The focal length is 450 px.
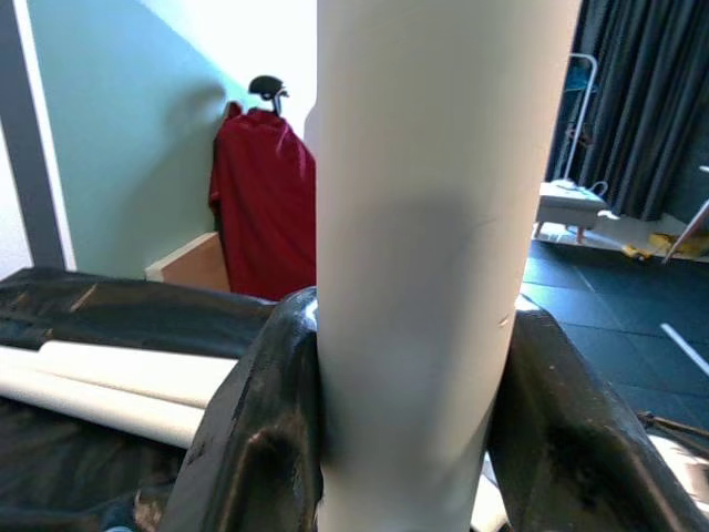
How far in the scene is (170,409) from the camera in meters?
0.413

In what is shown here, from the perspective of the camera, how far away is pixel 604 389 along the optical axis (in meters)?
0.061

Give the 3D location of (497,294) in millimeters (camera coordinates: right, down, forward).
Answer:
(18, 4, 61)

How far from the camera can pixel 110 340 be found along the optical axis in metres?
0.540

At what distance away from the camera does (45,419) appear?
0.422m

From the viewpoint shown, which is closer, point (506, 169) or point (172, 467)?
point (506, 169)

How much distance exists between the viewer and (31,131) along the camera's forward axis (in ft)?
2.505

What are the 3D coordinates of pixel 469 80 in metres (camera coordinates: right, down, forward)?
(0.012, -0.022, 0.053)

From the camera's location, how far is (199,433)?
6.2cm

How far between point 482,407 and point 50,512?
0.395m

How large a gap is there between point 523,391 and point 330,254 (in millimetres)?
33

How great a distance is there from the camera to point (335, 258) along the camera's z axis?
63mm

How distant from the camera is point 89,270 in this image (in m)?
0.933

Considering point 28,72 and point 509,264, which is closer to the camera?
point 509,264

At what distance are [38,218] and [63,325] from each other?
35.0cm

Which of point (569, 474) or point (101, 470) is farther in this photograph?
point (101, 470)

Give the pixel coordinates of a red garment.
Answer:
[260,212]

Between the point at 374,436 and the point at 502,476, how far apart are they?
0.021m
